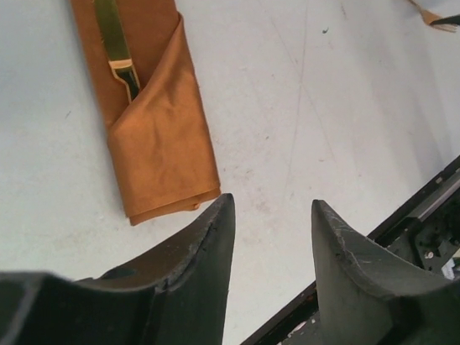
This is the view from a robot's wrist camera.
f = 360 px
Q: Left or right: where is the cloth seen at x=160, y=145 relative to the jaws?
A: Left
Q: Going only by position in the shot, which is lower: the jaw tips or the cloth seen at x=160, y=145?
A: The jaw tips
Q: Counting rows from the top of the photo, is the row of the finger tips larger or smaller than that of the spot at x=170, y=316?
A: Smaller
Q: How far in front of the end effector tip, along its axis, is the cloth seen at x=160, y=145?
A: 12.6 cm
